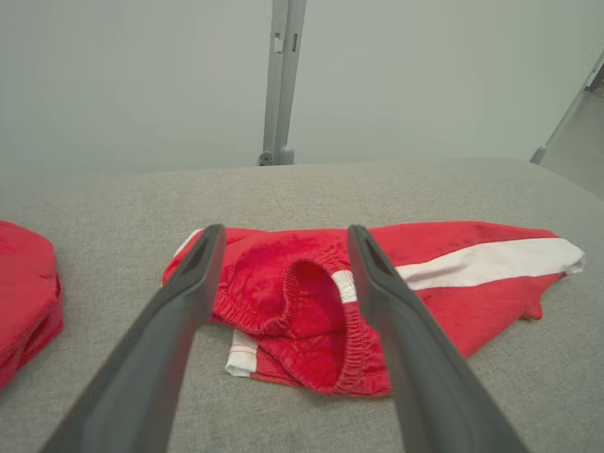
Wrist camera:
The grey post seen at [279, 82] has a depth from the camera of 0.669 meters.
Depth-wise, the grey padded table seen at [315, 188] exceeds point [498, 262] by 0.128 meters.
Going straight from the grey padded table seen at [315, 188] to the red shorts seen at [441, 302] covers 0.214 meters.
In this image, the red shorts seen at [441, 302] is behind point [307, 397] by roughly 0.049 meters.
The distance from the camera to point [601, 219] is 0.478 meters.
